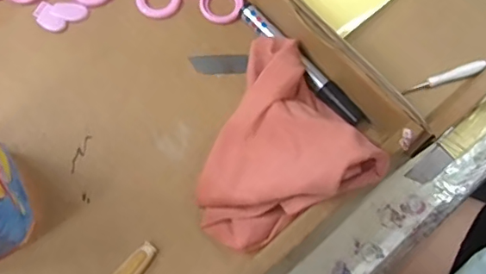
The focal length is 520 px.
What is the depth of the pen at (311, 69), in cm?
42.3
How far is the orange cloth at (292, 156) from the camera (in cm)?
37.1
